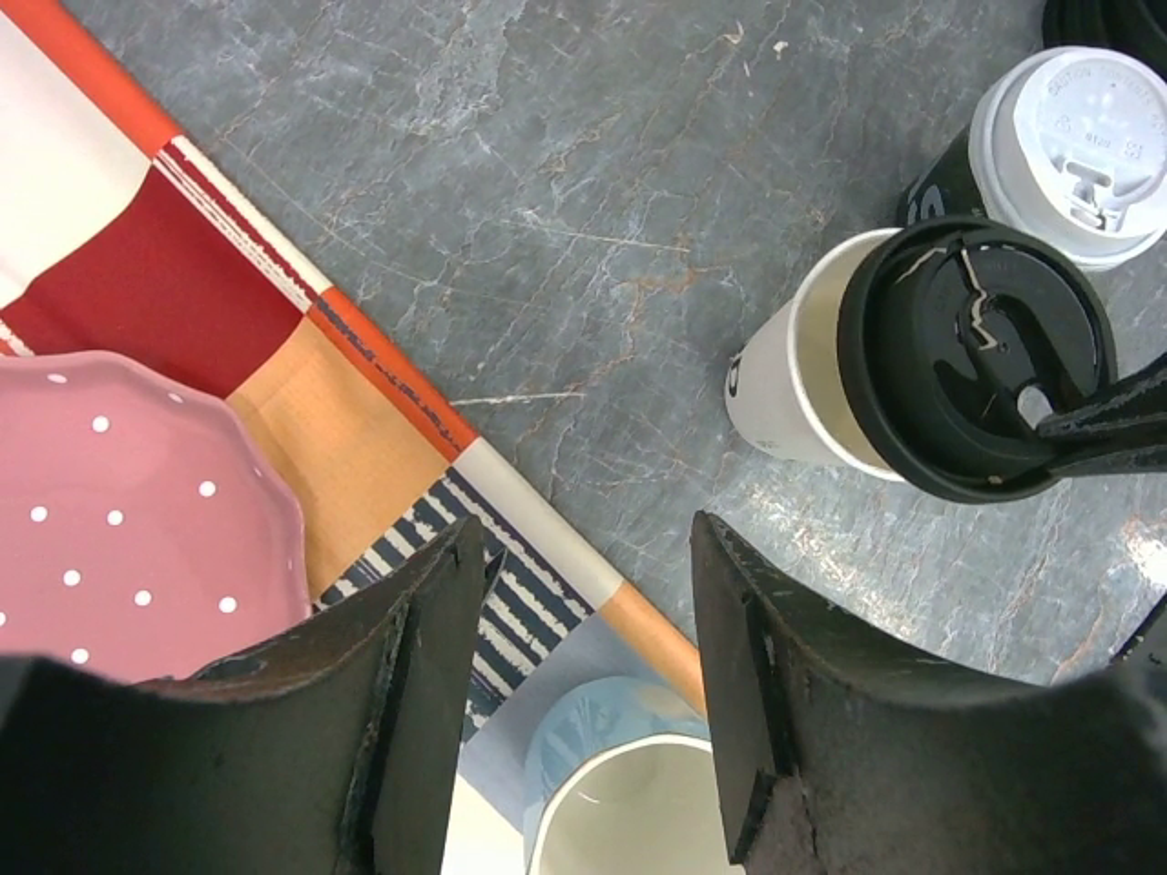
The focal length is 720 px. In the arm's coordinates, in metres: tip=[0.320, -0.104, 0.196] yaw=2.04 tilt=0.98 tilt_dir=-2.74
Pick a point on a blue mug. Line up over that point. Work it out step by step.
Blue mug: pixel (629, 802)
Where the gripper would land: (552, 520)
Error right in the image: about 0.033 m
Error up in the image: about -0.125 m
Image right, in the arm's axes = (cos(yaw), sin(yaw)) = (cos(2.04), sin(2.04)) = (-0.452, 0.892)
Image up, in the arm's axes = (-sin(yaw), cos(yaw)) = (-0.892, -0.452)
Move = error right * image right + error up * image up = 0.033 * (-0.452, 0.892) + (-0.125) * (-0.892, -0.452) = (0.097, 0.086) m
Target = tip + move = (0.320, -0.104) + (0.097, 0.086) = (0.417, -0.018) m
Distance to move = sqrt(0.097^2 + 0.086^2) = 0.130 m
Lined up to begin with (within 0.02 m)? 0.130 >= 0.02, so no
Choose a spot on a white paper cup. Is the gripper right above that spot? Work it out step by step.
White paper cup: pixel (803, 374)
Where the gripper would land: (552, 520)
Error right in the image: about 0.081 m
Error up in the image: about 0.049 m
Image right, in the arm's axes = (cos(yaw), sin(yaw)) = (cos(2.04), sin(2.04)) = (-0.452, 0.892)
Image up, in the arm's axes = (-sin(yaw), cos(yaw)) = (-0.892, -0.452)
Move = error right * image right + error up * image up = 0.081 * (-0.452, 0.892) + 0.049 * (-0.892, -0.452) = (-0.080, 0.050) m
Target = tip + move = (0.320, -0.104) + (-0.080, 0.050) = (0.240, -0.054) m
Distance to move = sqrt((-0.080)^2 + 0.050^2) = 0.094 m
Lined up (within 0.02 m)? 0.094 >= 0.02, so no
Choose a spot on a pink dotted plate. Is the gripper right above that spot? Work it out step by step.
Pink dotted plate: pixel (128, 511)
Where the gripper would land: (552, 520)
Error right in the image: about -0.180 m
Error up in the image: about 0.005 m
Image right, in the arm's axes = (cos(yaw), sin(yaw)) = (cos(2.04), sin(2.04)) = (-0.452, 0.892)
Image up, in the arm's axes = (-sin(yaw), cos(yaw)) = (-0.892, -0.452)
Move = error right * image right + error up * image up = -0.180 * (-0.452, 0.892) + 0.005 * (-0.892, -0.452) = (0.077, -0.163) m
Target = tip + move = (0.320, -0.104) + (0.077, -0.163) = (0.397, -0.267) m
Distance to move = sqrt(0.077^2 + (-0.163)^2) = 0.180 m
Lined up (within 0.02 m)? 0.180 >= 0.02, so no
